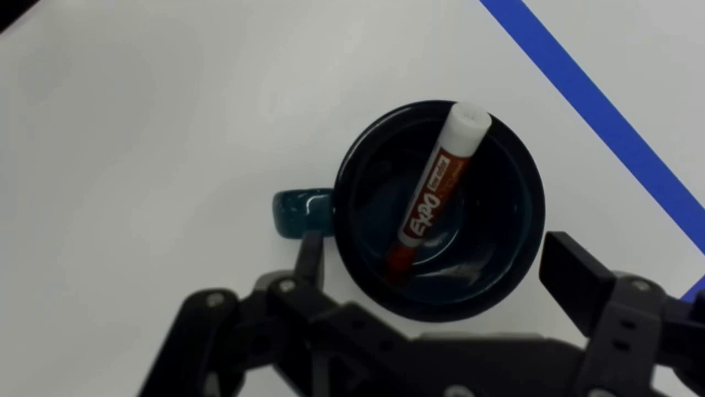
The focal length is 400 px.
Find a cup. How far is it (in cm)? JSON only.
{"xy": [476, 252], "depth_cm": 21.6}
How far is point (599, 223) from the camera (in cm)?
29.2
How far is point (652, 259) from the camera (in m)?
0.294
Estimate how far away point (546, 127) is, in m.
0.287
